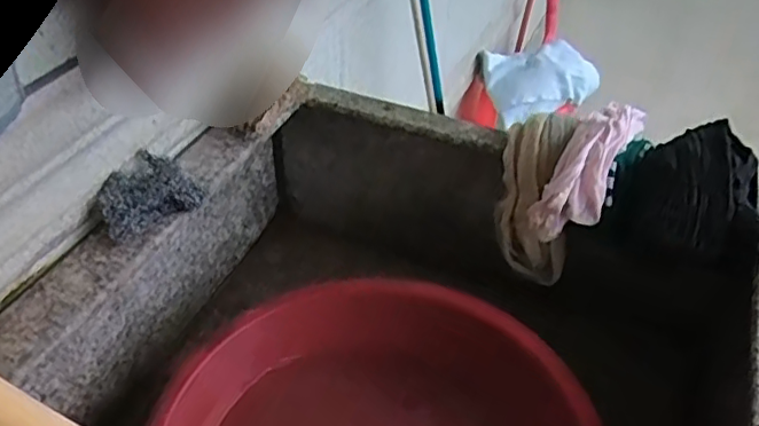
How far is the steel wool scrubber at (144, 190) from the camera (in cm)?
61.2
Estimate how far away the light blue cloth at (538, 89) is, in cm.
175.5
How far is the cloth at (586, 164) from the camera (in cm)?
66.4
